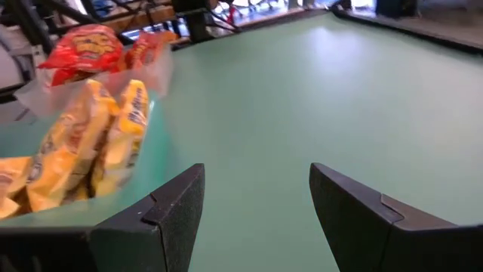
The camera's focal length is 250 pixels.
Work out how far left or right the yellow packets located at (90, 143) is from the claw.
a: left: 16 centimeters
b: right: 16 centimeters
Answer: a
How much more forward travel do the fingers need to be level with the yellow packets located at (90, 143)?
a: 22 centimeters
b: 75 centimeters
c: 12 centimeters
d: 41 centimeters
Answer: c
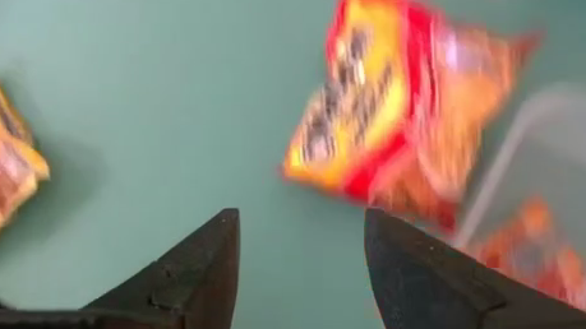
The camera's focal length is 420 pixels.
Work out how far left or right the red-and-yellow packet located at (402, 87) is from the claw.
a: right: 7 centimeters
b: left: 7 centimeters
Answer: a
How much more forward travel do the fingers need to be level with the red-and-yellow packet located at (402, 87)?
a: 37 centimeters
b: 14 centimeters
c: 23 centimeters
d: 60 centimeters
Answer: b
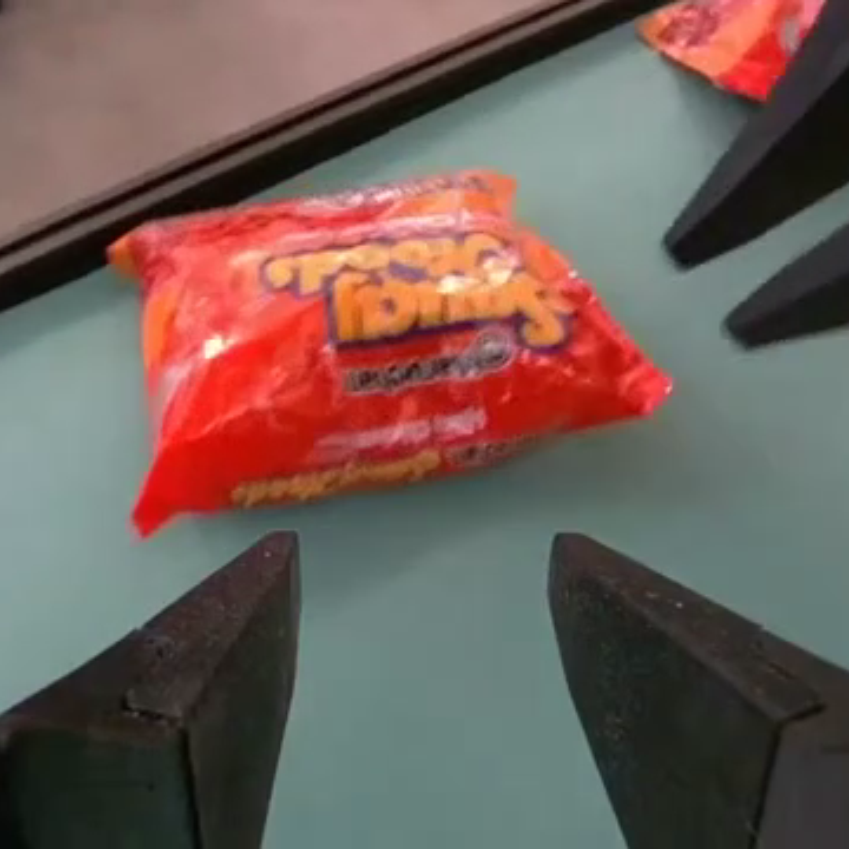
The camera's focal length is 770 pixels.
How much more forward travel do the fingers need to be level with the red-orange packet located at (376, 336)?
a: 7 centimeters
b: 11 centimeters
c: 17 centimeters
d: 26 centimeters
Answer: b
